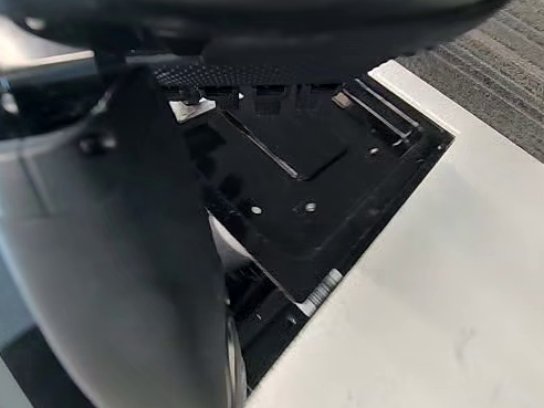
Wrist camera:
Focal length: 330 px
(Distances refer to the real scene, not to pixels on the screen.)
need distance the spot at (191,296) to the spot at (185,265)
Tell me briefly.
That's roughly 0.7 cm.
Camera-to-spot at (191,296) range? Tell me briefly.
6.5 cm.
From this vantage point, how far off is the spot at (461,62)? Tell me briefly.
Roughly 60.1 cm from the viewpoint.
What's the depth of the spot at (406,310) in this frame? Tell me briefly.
30.1 cm or so.
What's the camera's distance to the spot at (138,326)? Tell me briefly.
Close to 5.9 cm.
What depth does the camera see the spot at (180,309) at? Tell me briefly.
Estimated at 6.3 cm.
